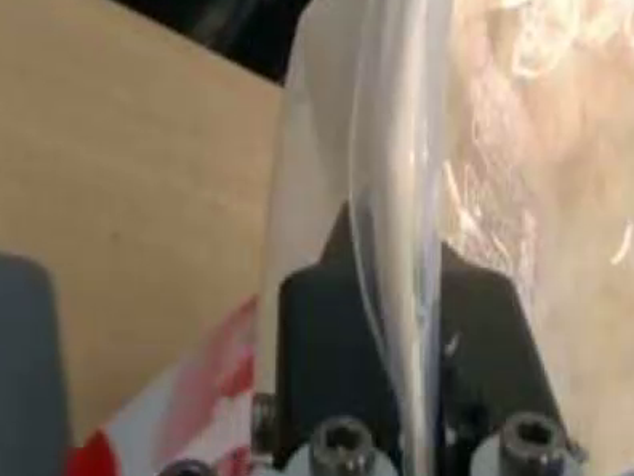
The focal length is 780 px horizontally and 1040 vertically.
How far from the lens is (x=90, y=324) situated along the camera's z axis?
595mm

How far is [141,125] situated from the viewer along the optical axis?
2.422 feet

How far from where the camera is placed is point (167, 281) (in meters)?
0.68

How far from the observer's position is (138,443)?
0.44 metres

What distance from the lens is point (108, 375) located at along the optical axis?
589mm

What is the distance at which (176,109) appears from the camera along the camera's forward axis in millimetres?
789

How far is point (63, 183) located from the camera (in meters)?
0.64
